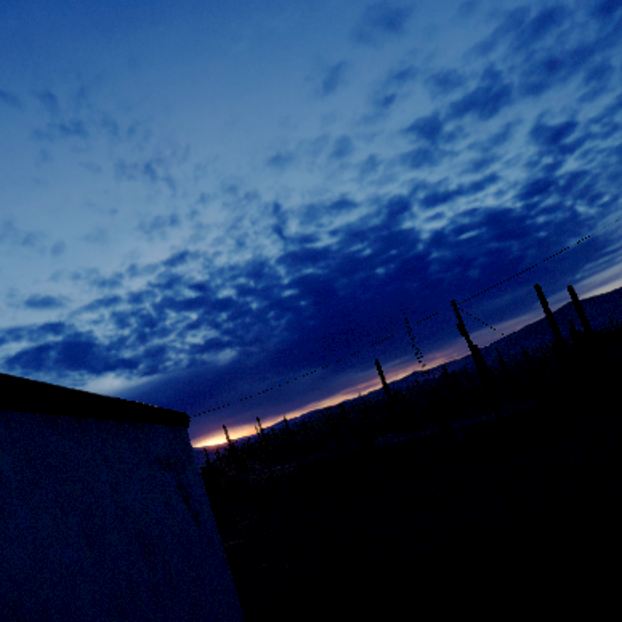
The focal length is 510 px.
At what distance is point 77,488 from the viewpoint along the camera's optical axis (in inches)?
161

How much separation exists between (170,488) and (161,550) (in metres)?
1.35

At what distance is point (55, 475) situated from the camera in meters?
3.80

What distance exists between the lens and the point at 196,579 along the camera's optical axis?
21.3 feet

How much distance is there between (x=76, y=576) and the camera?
3.52 meters

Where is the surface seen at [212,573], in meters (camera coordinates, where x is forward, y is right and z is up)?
(7.41, -1.59, -4.15)

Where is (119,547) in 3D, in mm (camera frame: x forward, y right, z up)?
(4479, -1884, -2310)

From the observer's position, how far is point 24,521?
3145 mm

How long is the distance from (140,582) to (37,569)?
185 cm

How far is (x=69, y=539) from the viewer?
3.64 m

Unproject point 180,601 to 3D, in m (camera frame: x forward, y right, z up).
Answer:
(5.56, -1.59, -3.52)

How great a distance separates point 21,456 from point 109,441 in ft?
6.07

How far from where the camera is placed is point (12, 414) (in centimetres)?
351

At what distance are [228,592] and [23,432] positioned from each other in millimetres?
5899

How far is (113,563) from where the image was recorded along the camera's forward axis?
13.8 feet

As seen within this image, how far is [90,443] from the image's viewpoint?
472 cm
